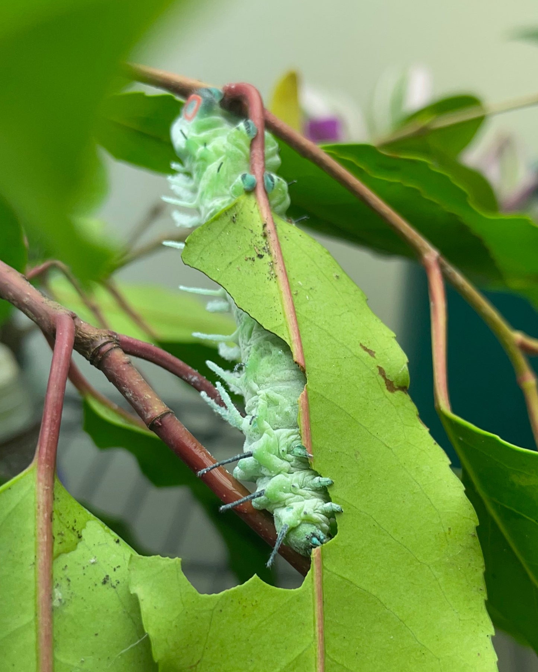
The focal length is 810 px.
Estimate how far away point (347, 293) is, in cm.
15.3
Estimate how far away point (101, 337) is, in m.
0.145
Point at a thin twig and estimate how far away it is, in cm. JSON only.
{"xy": [437, 330], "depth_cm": 16.0}
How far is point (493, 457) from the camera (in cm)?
14.7
